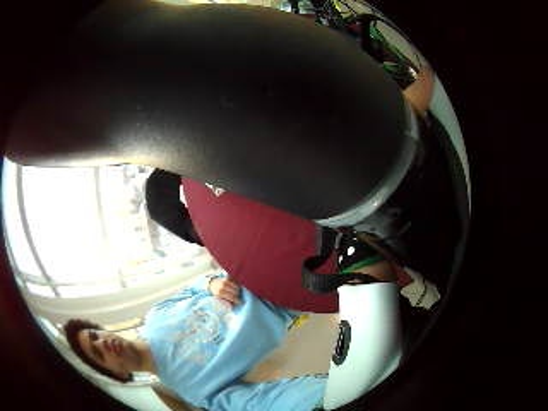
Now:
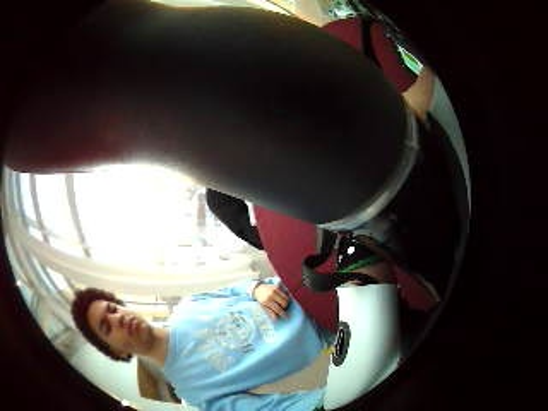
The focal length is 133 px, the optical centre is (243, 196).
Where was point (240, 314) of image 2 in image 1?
[202, 310]
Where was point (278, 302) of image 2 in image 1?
[230, 291]
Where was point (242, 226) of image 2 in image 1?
[186, 229]
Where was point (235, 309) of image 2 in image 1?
[197, 306]
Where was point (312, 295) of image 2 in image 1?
[250, 278]
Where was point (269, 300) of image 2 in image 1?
[222, 291]
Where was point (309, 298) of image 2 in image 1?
[248, 282]
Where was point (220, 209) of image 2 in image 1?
[163, 218]
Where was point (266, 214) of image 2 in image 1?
[200, 216]
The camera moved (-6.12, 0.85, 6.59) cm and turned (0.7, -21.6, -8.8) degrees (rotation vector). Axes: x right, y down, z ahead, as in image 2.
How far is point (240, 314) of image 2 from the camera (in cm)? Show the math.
Match in image 1: (202, 310)
Lens distortion: too large to triangulate
Depth ≈ 34.3 cm
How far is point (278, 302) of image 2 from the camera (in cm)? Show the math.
Match in image 1: (230, 291)
Lens distortion: too large to triangulate
Depth ≈ 33.6 cm
